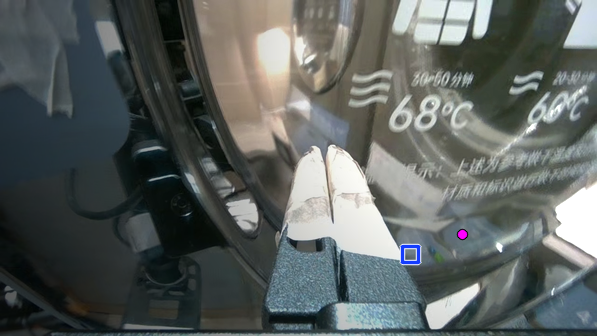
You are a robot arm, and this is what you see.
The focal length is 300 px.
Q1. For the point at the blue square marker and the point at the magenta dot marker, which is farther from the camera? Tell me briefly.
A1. Probably the point at the blue square marker.

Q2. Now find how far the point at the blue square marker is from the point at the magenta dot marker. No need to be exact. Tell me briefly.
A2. That's roughly 16 cm.

